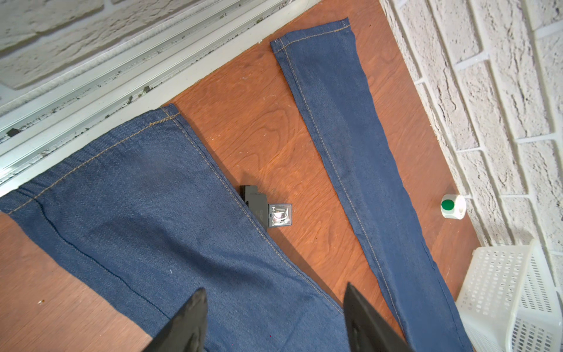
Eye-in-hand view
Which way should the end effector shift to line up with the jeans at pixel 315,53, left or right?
Pretty sure it's right.

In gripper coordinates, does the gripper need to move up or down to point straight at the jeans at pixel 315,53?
It's up in the gripper's frame.

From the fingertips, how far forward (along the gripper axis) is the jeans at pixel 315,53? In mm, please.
Estimated 298 mm.

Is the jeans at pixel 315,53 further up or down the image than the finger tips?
The jeans at pixel 315,53 is further up in the image.

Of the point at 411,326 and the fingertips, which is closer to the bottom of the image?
The point at 411,326 is closer to the bottom edge than the fingertips.

